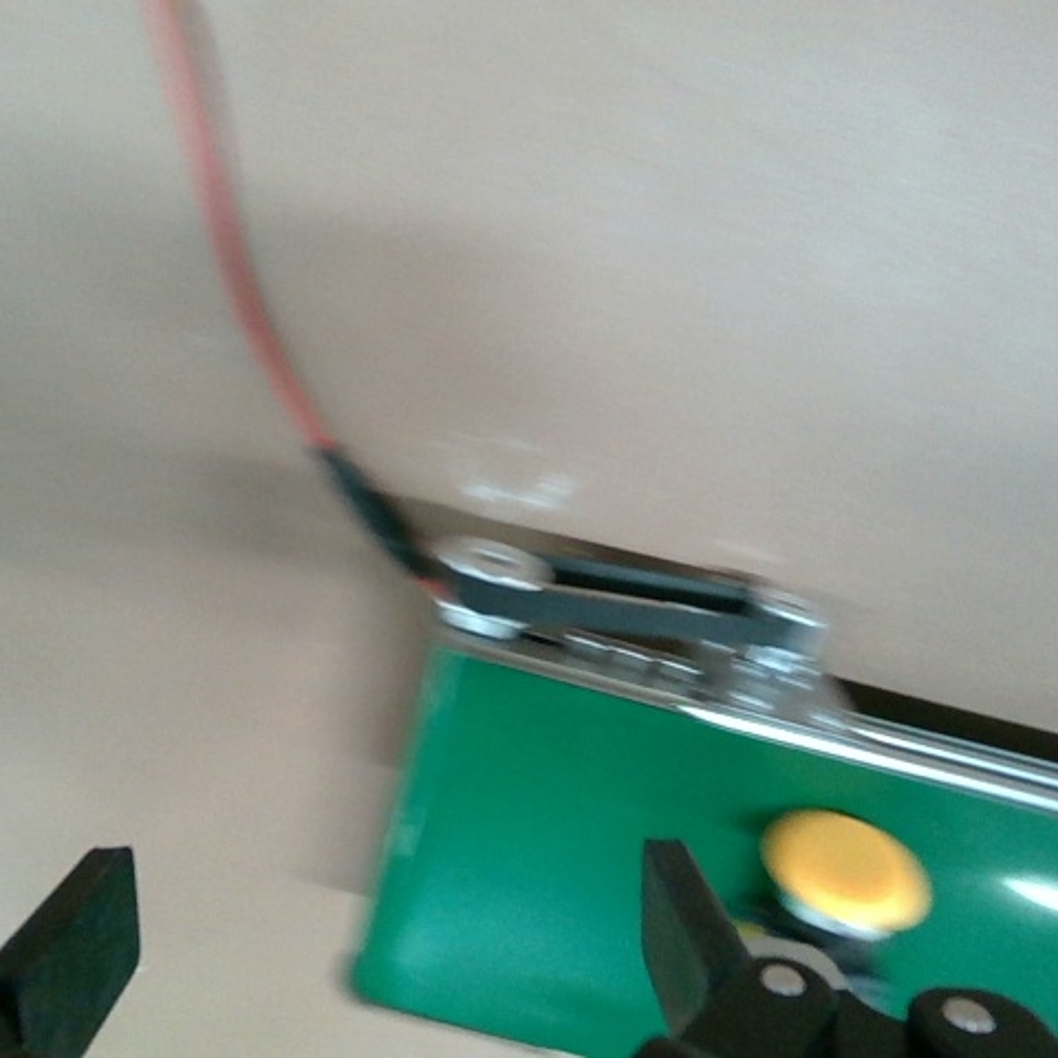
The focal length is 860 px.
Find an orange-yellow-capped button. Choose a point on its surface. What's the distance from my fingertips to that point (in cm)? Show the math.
Where the fingertips would meet: at (394, 861), depth ≈ 16.4 cm
Orange-yellow-capped button: at (849, 880), depth ≈ 25.6 cm
Forward = object depth - fingertip depth = 25.6 - 16.4 = 9.2 cm
Right of the fingertips ≈ 13.2 cm
Down from the fingertips ≈ 4.1 cm
Total distance = sqrt(forward^2 + right^2 + down^2) = sqrt(9.2^2 + 13.2^2 + 4.1^2) = 16.6 cm
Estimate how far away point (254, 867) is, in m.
0.379
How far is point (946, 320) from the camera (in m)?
0.272
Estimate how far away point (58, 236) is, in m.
0.285
